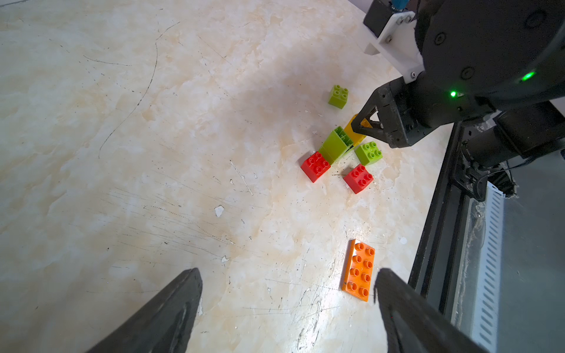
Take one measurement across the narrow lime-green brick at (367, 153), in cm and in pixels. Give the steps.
True size ≈ 3.7 cm
Edge pixels: (358, 158), (377, 148)
Apparent size = √((377 - 358)² + (158 - 148)²) = 21 px
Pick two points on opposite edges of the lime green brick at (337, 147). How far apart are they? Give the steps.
True size ≈ 3.3 cm
Edge pixels: (328, 137), (343, 155)
Apparent size = √((343 - 328)² + (155 - 137)²) = 23 px
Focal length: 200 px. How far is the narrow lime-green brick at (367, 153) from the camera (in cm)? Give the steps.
Depth = focal length × true size / apparent size = 200 × 3.7 / 21 = 35.2 cm
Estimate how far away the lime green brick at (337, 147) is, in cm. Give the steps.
Depth = focal length × true size / apparent size = 200 × 3.3 / 23 = 28.7 cm
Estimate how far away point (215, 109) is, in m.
0.315
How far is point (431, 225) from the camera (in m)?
0.325
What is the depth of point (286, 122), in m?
0.340
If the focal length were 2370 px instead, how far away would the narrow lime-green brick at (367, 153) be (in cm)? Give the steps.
Depth = focal length × true size / apparent size = 2370 × 3.7 / 21 = 417.6 cm
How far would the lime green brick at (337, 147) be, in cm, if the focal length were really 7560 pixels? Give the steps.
Depth = focal length × true size / apparent size = 7560 × 3.3 / 23 = 1084.7 cm
